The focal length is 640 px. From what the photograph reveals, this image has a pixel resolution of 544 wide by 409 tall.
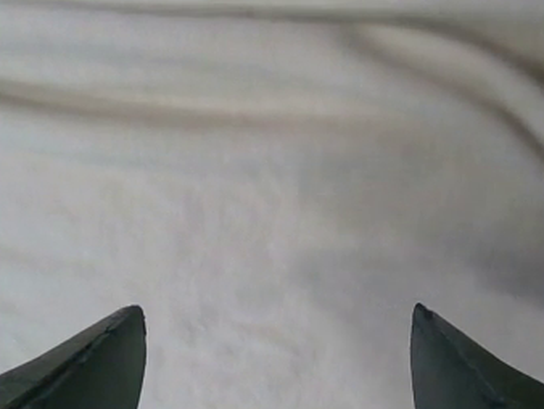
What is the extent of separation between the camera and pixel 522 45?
5.59 inches

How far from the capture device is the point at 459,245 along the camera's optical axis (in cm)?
16.3

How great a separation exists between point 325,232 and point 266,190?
0.022m

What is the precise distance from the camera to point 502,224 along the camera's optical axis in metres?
0.156

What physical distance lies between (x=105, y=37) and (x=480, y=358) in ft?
0.505

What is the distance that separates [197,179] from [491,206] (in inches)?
3.60

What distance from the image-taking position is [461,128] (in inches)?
6.08

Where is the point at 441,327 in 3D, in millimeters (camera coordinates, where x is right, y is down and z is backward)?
(34, 25, -124)

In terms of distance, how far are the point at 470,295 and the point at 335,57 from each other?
72 mm

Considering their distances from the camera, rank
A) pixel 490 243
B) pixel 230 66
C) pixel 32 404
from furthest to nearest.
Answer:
1. pixel 230 66
2. pixel 490 243
3. pixel 32 404

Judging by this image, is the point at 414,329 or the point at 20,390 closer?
the point at 20,390

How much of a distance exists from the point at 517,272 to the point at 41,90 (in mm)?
169

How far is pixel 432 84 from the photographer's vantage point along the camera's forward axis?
0.509 ft

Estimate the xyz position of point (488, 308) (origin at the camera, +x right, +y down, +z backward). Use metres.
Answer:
(0.057, 0.027, -0.164)

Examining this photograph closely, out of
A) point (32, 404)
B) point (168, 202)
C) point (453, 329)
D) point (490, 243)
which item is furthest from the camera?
point (168, 202)

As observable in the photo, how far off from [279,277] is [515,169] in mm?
80

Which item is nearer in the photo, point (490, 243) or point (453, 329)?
point (453, 329)

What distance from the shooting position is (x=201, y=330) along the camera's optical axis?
22.2cm

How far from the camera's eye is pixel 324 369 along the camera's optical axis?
0.652 feet

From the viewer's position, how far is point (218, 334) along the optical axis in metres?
0.218

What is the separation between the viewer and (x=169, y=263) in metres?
0.220

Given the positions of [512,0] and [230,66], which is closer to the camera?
[512,0]

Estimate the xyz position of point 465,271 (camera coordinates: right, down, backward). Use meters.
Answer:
(0.051, 0.018, -0.164)
